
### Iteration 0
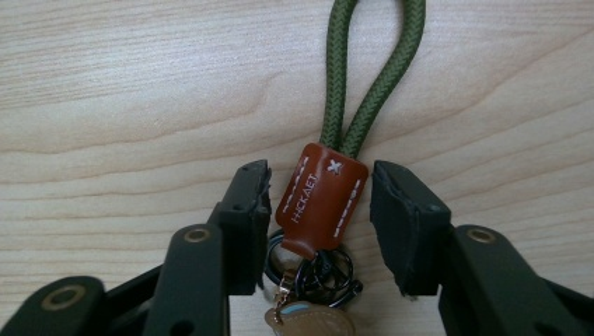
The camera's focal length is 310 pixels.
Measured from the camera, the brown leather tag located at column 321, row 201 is 10.4 cm away.
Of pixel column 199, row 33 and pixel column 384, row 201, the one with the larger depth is pixel column 199, row 33.
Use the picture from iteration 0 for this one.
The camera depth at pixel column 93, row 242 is 12.9 cm.
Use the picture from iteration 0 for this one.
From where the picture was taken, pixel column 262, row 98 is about 11.4 cm away.

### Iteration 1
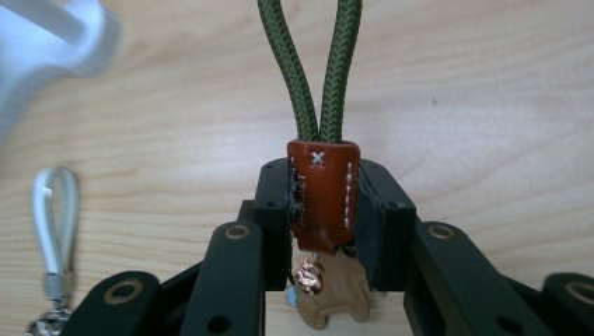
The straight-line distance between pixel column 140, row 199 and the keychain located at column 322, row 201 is 15.6 cm.
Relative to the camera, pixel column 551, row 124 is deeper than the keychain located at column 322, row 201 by 4.6 cm.

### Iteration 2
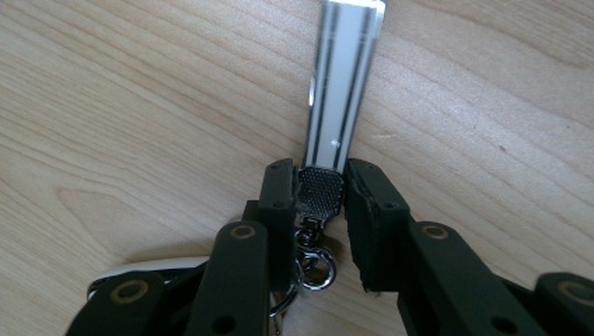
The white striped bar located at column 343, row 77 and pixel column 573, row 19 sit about 8.0 cm from each other.
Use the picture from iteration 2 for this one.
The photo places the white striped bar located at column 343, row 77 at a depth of 8.1 cm.
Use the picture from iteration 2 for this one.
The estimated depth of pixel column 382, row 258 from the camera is 7.4 cm.
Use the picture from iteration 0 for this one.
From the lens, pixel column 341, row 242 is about 12.1 cm away.
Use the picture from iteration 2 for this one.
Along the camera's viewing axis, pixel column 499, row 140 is 10.3 cm out.
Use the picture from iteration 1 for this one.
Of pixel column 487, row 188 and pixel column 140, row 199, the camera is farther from pixel column 140, row 199.
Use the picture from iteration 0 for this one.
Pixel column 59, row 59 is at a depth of 11.7 cm.
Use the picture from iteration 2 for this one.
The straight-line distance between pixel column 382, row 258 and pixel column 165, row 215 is 8.5 cm.
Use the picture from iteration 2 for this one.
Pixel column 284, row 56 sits 10.6 cm from the camera.
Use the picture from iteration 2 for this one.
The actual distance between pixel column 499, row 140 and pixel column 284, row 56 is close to 7.9 cm.
